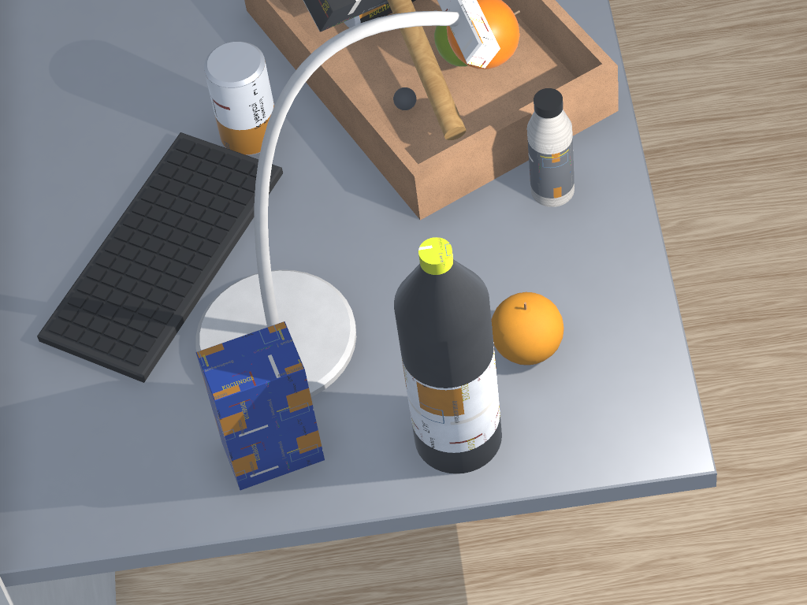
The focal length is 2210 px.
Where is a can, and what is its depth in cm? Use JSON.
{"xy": [239, 95], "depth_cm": 236.3}
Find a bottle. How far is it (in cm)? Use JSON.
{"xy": [550, 150], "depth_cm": 229.4}
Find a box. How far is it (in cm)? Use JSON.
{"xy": [262, 405], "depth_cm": 209.7}
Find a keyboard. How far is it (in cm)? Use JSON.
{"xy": [158, 258], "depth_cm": 235.5}
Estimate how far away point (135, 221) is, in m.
2.39
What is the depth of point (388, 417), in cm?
223.3
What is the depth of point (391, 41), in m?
2.53
